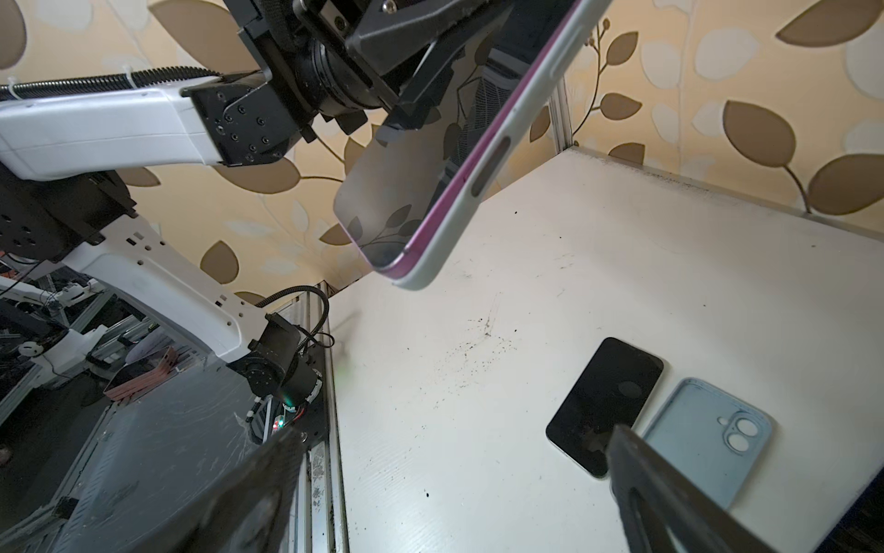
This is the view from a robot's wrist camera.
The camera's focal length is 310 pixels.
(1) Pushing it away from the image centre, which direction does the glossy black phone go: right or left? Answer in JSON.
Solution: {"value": "right"}
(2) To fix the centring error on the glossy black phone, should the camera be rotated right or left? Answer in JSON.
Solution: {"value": "right"}
